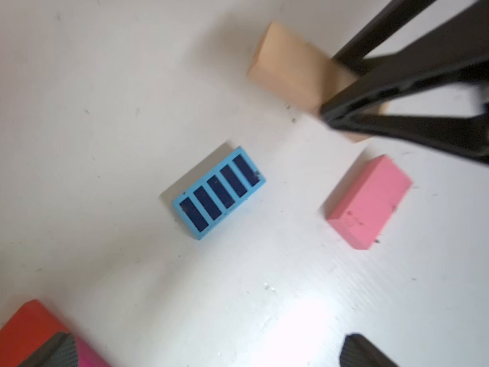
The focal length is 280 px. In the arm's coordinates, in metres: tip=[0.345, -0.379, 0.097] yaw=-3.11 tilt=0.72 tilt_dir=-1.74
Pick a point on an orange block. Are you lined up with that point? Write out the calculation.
Orange block: pixel (32, 324)
Spot straight below the gripper: (190, 309)
Error right in the image: about -0.083 m
Error up in the image: about -0.002 m
Image right, in the arm's axes = (cos(yaw), sin(yaw)) = (cos(-3.11), sin(-3.11)) = (-1.000, -0.032)
Image up, in the arm's axes = (-sin(yaw), cos(yaw)) = (0.032, -1.000)
Move = error right * image right + error up * image up = -0.083 * (-1.000, -0.032) + (-0.002) * (0.032, -1.000) = (0.083, 0.005) m
Goal = tip + move = (0.345, -0.379) + (0.083, 0.005) = (0.428, -0.374) m
Length of the move = sqrt(0.083^2 + 0.005^2) = 0.083 m
Lined up (within 0.02 m)? 0.083 >= 0.02, so no
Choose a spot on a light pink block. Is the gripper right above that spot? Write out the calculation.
Light pink block: pixel (360, 216)
Spot straight below the gripper: (190, 309)
Error right in the image: about 0.111 m
Error up in the image: about 0.053 m
Image right, in the arm's axes = (cos(yaw), sin(yaw)) = (cos(-3.11), sin(-3.11)) = (-1.000, -0.032)
Image up, in the arm's axes = (-sin(yaw), cos(yaw)) = (0.032, -1.000)
Move = error right * image right + error up * image up = 0.111 * (-1.000, -0.032) + 0.053 * (0.032, -1.000) = (-0.109, -0.057) m
Goal = tip + move = (0.345, -0.379) + (-0.109, -0.057) = (0.236, -0.436) m
Length of the move = sqrt((-0.109)^2 + (-0.057)^2) = 0.123 m
Lined up (within 0.02 m)? 0.123 >= 0.02, so no
